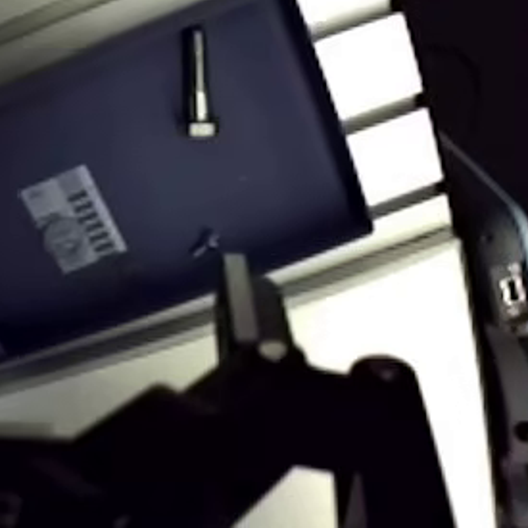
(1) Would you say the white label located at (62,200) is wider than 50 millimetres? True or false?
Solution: false
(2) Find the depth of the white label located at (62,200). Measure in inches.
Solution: ~13.9 inches
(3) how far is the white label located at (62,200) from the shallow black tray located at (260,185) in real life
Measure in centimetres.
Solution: ~9.5 centimetres
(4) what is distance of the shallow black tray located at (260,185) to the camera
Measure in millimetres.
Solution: ~351 millimetres
